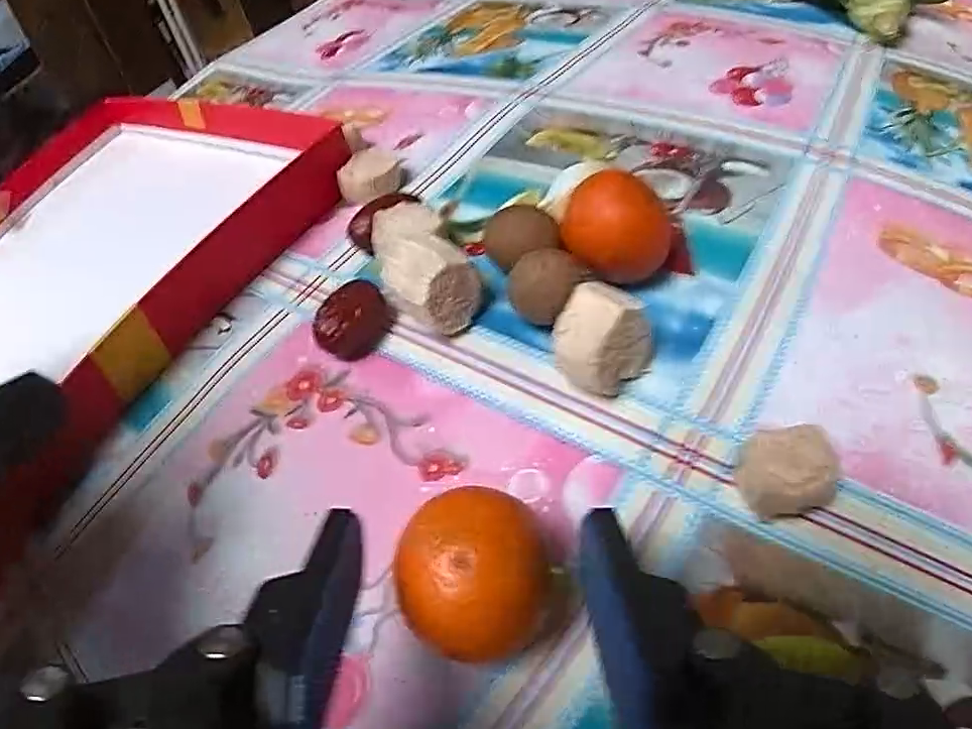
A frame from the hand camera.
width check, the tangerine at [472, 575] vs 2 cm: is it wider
Yes.

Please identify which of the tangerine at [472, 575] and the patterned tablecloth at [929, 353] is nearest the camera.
The tangerine.

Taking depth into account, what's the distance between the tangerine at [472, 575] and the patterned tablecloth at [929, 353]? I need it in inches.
Roughly 5.6 in.

